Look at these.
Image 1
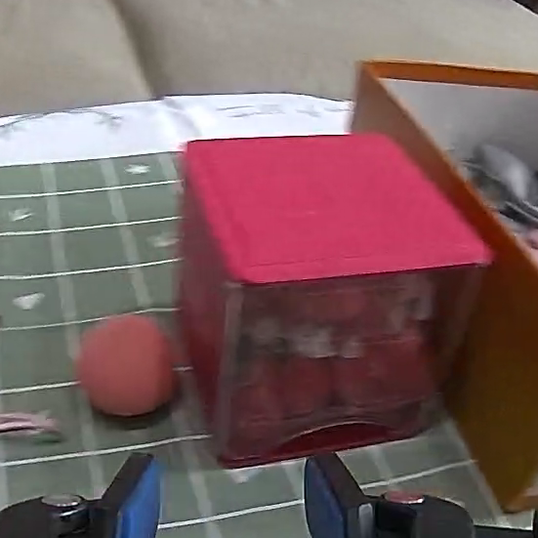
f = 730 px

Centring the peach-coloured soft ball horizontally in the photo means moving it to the right.
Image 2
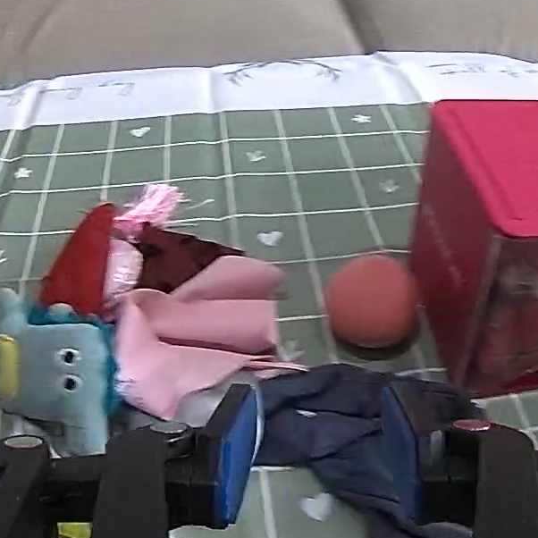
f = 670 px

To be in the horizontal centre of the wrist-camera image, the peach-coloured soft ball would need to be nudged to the left.
